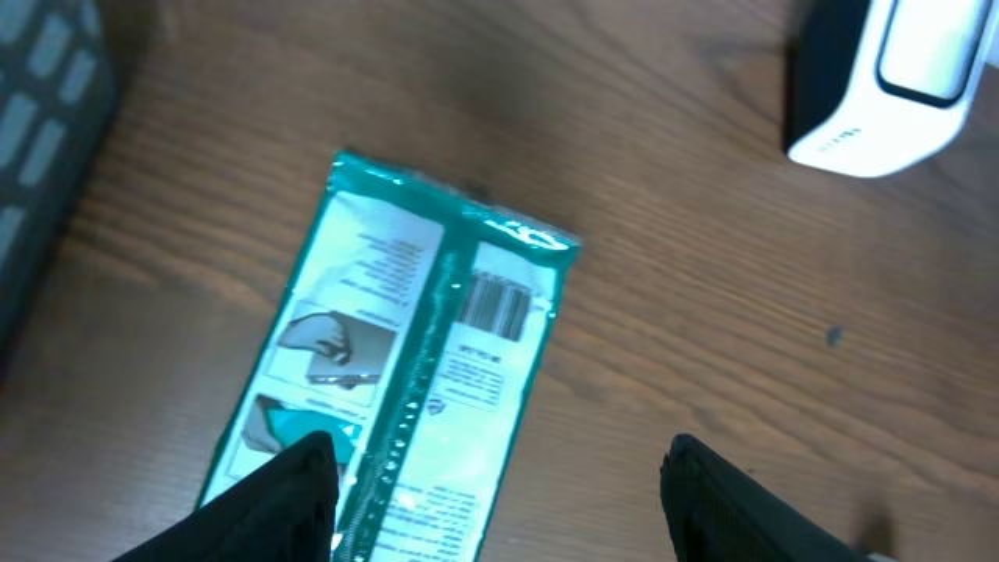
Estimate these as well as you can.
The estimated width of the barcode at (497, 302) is 33 millimeters.
